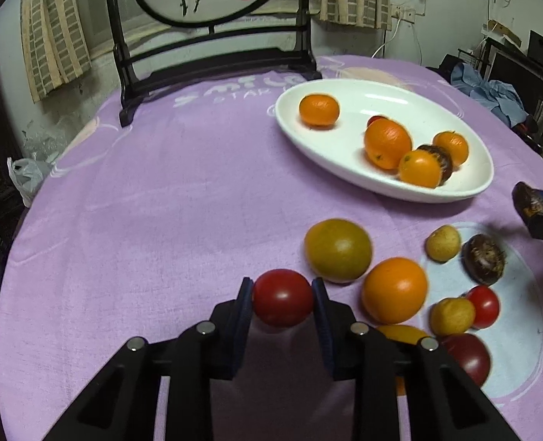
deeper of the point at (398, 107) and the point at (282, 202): the point at (398, 107)
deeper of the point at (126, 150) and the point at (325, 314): the point at (126, 150)
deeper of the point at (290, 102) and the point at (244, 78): the point at (244, 78)
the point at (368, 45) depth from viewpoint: 85cm
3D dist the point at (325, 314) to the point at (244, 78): 42cm
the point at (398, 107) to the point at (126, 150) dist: 37cm
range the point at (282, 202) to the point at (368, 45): 117cm
